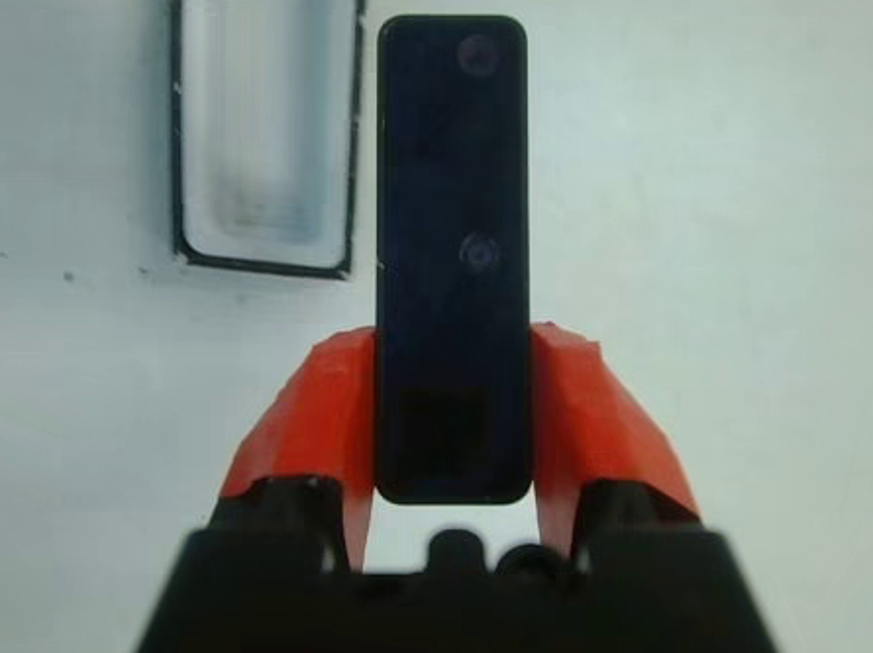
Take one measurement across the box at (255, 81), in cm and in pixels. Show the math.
Physical size: about 4.7 cm
Edge pixels: (175, 81), (358, 81)
Size in pixels = 358 - 175 = 183 px
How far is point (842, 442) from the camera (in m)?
0.254
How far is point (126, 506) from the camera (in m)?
0.190
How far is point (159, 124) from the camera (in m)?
0.168
